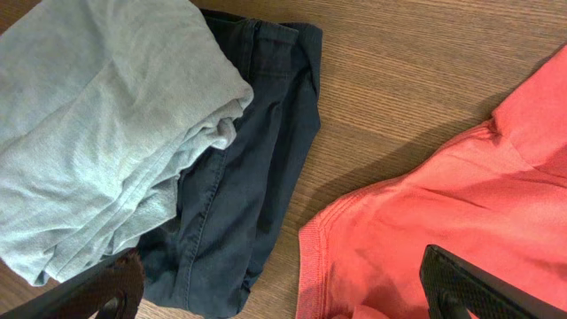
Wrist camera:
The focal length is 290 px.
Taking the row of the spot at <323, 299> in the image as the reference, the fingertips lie above it.
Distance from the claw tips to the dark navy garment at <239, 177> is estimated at 12.5 centimetres.
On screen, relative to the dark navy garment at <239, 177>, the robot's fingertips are lower.
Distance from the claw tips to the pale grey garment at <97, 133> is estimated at 15.5 centimetres.
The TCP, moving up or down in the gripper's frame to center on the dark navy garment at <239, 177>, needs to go 3.4 centimetres down.
